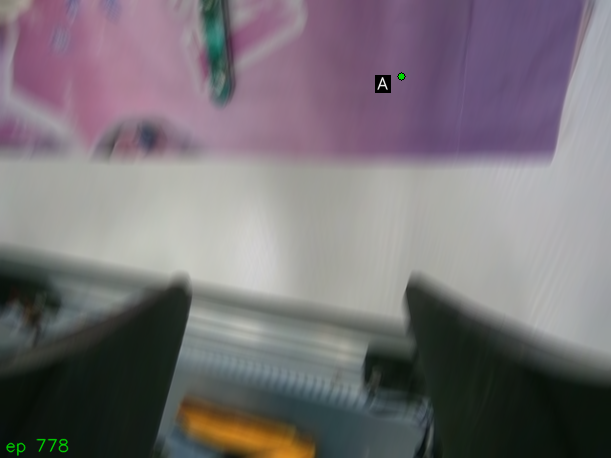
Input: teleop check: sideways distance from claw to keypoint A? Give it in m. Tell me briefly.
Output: 0.054 meters right.
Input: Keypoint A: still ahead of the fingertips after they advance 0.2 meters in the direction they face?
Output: no
